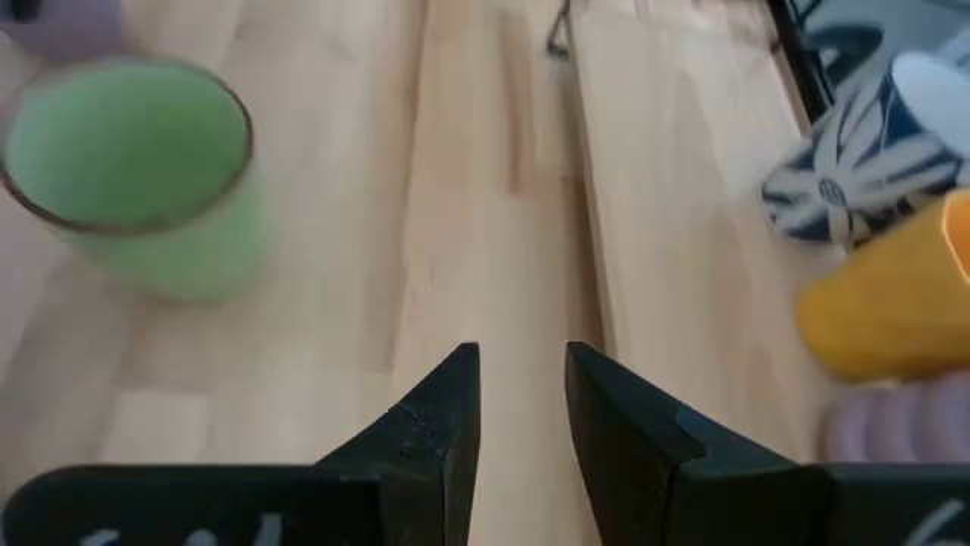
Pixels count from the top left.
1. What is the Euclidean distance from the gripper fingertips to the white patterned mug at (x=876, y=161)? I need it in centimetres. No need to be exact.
The straight-line distance between the gripper tips and the white patterned mug at (x=876, y=161) is 28 centimetres.
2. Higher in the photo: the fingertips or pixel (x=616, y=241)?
Pixel (x=616, y=241) is higher in the photo.
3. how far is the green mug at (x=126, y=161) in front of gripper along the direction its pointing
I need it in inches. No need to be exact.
Counting only the direction the gripper points, the green mug at (x=126, y=161) is ahead of the jaw tips by 6 inches.
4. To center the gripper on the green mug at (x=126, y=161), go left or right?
To bring the tool in line with the green mug at (x=126, y=161), nudge it left.
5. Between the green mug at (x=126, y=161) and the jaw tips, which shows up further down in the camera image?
The jaw tips are further down in the camera image.
